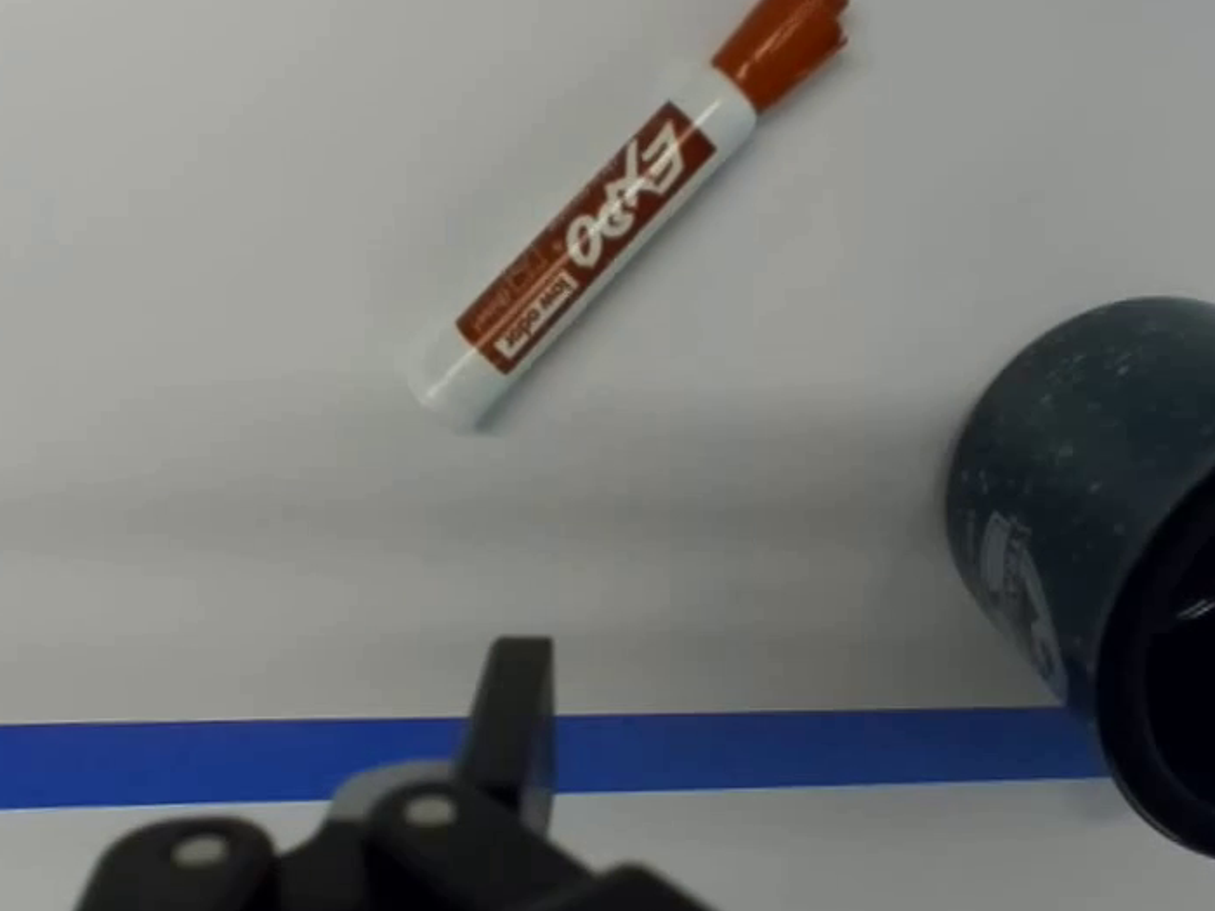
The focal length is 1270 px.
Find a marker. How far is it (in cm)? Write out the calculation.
Pixel: (476, 351)
Edge pixels: (602, 167), (662, 225)
Span in pixels = √((662 − 602)² + (225 − 167)²) = 83 px
True span ≈ 1.7 cm
Depth = focal length × true span ÷ span in pixels = 1270 × 1.7 ÷ 83 = 26.0 cm
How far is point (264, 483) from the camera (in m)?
0.286
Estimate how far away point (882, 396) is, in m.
0.303
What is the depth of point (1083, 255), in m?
0.300
